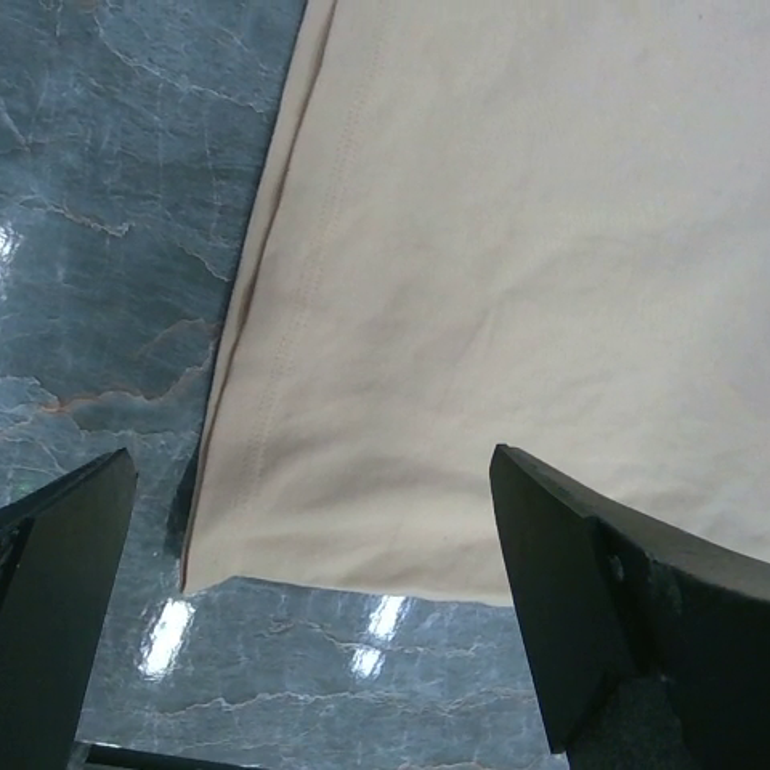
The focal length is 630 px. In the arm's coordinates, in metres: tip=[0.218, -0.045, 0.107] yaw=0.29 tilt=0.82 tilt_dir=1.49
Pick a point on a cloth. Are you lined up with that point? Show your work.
Cloth: pixel (534, 233)
Spot straight below the gripper: (220, 405)
Offset right in the image ~ 0.141 m
Offset up in the image ~ 0.068 m
Image right, in the arm's axes = (cos(yaw), sin(yaw)) = (cos(0.29), sin(0.29)) = (0.958, 0.286)
Image up, in the arm's axes = (-sin(yaw), cos(yaw)) = (-0.286, 0.958)
Move = offset right * image right + offset up * image up = 0.141 * (0.958, 0.286) + 0.068 * (-0.286, 0.958) = (0.116, 0.105) m
Goal = tip + move = (0.218, -0.045) + (0.116, 0.105) = (0.334, 0.060) m
Distance to move = sqrt(0.116**2 + 0.105**2) = 0.156 m
Lined up (within 0.02 m)? 0.156 >= 0.02, so no
